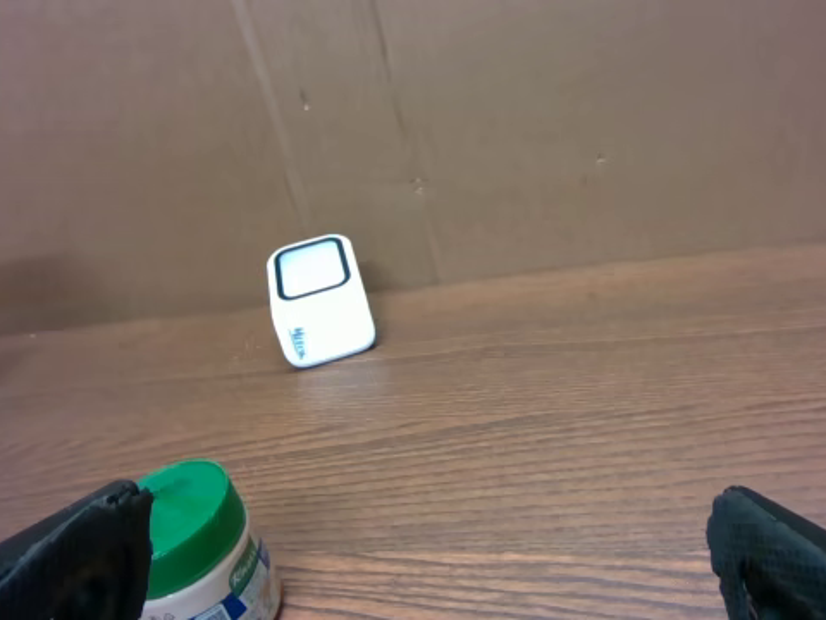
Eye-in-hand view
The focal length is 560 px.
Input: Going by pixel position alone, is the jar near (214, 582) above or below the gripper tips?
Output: below
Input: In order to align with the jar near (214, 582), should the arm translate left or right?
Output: left
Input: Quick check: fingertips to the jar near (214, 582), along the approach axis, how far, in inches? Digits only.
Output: 4.2
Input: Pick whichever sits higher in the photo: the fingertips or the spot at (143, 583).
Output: the fingertips
